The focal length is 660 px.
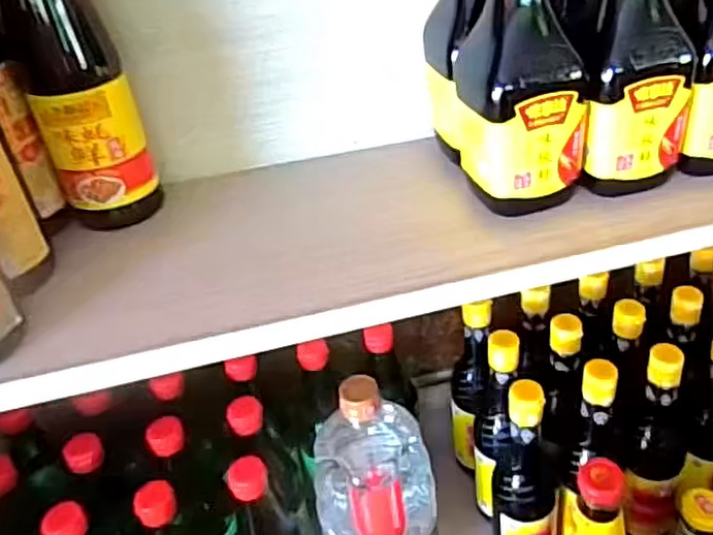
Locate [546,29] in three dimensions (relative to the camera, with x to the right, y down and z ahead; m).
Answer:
(0.134, -0.168, 0.441)

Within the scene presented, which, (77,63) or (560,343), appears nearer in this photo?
(77,63)

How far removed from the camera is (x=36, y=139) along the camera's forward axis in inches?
20.74

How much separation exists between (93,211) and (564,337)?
446mm

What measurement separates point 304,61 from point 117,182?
7.03 inches

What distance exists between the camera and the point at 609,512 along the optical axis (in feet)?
1.721

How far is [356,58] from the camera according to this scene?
1.835 ft

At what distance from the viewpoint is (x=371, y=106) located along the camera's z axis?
578 millimetres

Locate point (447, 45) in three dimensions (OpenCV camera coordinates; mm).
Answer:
(75, -182, 522)

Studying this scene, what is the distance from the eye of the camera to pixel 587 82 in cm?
45.7

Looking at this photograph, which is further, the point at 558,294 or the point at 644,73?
the point at 558,294

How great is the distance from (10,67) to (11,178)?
92 millimetres

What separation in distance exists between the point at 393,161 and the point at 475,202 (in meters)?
0.088

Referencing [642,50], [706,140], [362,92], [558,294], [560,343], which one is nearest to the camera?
[642,50]

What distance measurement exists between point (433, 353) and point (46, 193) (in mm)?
473

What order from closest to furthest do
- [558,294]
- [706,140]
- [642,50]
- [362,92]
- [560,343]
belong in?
[642,50] < [706,140] < [362,92] < [560,343] < [558,294]

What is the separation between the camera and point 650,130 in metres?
0.473

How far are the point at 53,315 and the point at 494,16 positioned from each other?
0.373 m

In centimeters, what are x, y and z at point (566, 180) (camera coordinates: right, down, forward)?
(16.4, -6.8, 49.4)

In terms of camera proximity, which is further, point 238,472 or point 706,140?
point 238,472

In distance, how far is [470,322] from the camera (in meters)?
0.713

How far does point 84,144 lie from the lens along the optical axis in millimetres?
513

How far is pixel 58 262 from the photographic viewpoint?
528 millimetres
